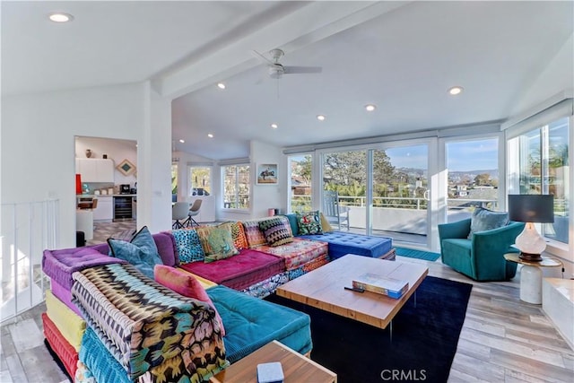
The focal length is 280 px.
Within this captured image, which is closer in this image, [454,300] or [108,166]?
[454,300]

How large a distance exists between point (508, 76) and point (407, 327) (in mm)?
3098

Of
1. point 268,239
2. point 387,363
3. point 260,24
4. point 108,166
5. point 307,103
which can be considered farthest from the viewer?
point 108,166

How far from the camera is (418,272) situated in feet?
8.94

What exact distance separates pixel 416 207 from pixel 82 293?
17.9 ft

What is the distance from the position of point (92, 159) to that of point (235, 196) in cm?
433

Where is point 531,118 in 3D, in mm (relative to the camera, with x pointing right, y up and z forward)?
(3355, 997, 3846)

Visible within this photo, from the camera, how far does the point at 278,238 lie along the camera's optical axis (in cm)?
386

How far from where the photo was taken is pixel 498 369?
1.90m

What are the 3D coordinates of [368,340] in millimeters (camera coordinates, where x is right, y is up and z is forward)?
(652, -1197, 2252)

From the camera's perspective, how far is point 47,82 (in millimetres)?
3531

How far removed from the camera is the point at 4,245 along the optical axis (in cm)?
387

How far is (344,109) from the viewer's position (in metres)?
4.66

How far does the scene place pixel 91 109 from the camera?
418 cm

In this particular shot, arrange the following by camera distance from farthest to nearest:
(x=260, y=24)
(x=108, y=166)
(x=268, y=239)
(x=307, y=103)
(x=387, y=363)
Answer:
(x=108, y=166) → (x=307, y=103) → (x=268, y=239) → (x=260, y=24) → (x=387, y=363)

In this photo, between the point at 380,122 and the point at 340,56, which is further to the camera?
the point at 380,122

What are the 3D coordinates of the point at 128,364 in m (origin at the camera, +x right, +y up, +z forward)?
(-0.58, -0.64, 1.03)

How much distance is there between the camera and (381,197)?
5.89 m

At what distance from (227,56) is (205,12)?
33.6 inches

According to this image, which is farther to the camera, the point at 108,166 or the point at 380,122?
the point at 108,166

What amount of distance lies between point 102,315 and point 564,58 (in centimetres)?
431

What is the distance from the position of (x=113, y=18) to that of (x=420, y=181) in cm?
523

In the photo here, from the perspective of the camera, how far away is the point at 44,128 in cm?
396
